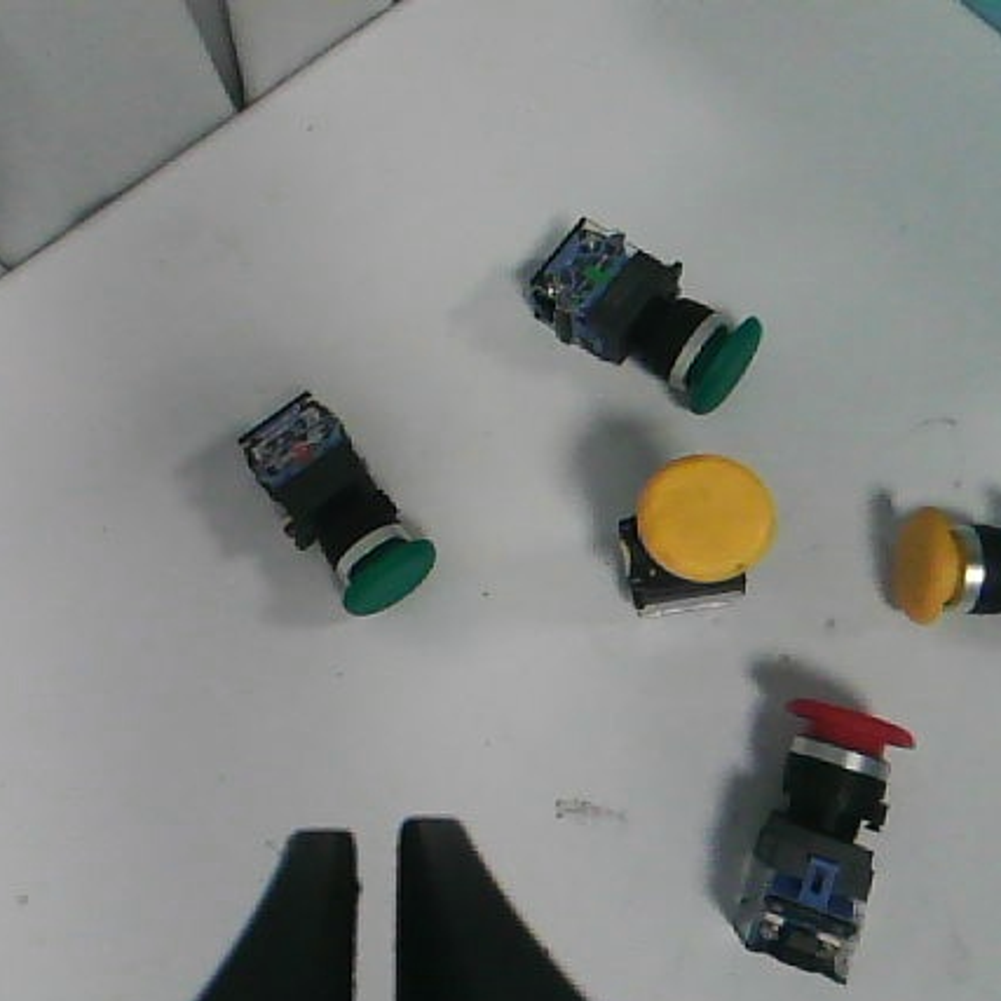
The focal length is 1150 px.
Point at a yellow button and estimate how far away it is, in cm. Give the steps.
Position in the image: (709, 521)
Opposite edges: (636, 518), (774, 518)
Apparent span = 774 - 636 = 138 px
Real span: about 3.9 cm
Depth = focal length * real span / apparent span = 1150 * 3.9 / 138 = 32.5 cm
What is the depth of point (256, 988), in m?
0.08
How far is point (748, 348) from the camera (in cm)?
39.7
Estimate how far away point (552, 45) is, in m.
0.46
